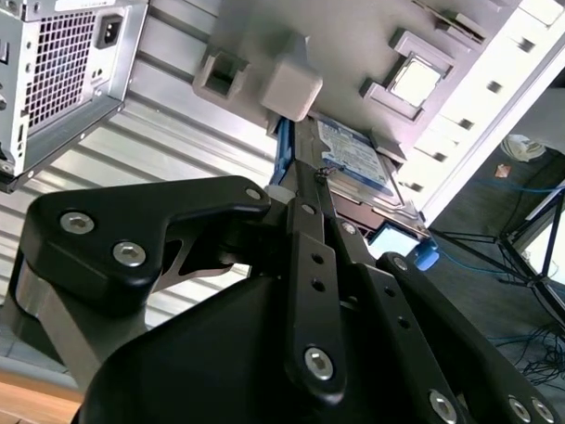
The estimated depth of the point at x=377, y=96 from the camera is 32.8 cm.
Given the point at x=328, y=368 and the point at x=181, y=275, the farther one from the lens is the point at x=181, y=275.
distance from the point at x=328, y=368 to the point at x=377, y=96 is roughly 30.4 cm
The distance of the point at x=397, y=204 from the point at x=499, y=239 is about 121.9 cm.
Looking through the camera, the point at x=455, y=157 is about 37.5 cm away.
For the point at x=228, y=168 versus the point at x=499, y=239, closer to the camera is the point at x=228, y=168.
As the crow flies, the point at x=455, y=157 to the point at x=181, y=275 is 35.0 cm.
